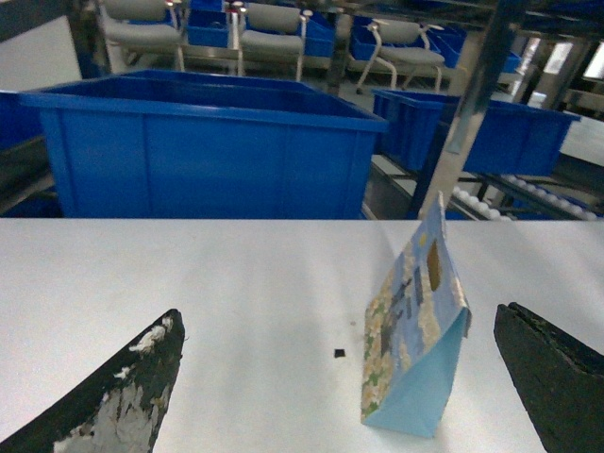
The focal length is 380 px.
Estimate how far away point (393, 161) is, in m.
1.096
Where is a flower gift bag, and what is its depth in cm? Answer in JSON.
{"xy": [418, 316], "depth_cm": 26.8}
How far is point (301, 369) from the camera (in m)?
0.338
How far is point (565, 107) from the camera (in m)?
1.204
